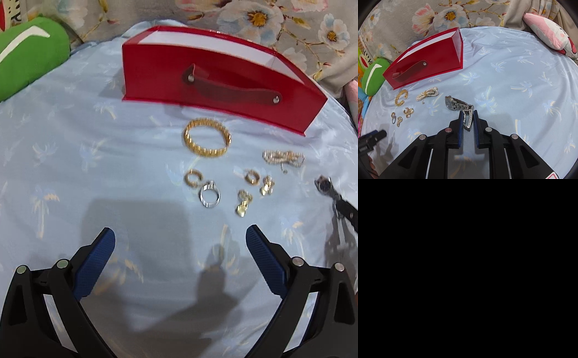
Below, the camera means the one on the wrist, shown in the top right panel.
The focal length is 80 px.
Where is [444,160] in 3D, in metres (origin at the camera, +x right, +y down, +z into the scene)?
(-0.016, 0.046, 0.043)

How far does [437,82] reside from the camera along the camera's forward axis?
21.0cm

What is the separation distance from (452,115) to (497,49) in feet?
0.828

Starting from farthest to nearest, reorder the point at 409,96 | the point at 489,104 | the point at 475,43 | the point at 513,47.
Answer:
the point at 475,43 → the point at 513,47 → the point at 409,96 → the point at 489,104

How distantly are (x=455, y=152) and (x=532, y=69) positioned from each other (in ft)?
0.825

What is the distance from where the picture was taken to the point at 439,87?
0.194 meters

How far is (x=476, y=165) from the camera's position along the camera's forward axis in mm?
82

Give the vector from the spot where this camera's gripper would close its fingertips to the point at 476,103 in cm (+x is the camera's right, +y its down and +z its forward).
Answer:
(1.3, -1.7, 1.6)

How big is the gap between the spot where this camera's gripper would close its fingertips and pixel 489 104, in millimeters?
39

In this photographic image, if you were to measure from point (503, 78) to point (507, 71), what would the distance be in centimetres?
2.8

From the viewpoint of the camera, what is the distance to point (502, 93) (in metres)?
0.147

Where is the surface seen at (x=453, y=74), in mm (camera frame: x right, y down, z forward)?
(-40, -48, 217)

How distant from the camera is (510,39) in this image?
0.326m

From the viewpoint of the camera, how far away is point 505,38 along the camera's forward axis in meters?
0.341

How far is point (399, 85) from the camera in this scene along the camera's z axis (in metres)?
0.258

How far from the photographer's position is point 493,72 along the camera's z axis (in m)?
0.189

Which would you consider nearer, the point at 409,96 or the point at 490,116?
the point at 490,116

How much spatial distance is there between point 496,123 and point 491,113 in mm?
18

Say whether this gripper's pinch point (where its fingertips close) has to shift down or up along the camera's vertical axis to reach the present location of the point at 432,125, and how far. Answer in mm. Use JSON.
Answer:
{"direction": "down", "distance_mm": 22}

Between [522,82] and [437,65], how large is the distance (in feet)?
0.702

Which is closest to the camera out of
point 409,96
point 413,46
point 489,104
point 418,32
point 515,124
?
point 515,124

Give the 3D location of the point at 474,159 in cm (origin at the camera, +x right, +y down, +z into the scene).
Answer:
(0.9, 8.9, 8.8)

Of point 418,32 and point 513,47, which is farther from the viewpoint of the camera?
point 418,32

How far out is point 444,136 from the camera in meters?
0.067

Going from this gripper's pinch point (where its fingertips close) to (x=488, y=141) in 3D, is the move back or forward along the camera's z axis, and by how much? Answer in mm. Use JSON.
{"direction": "back", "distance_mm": 65}

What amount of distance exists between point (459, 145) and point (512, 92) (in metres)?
0.128
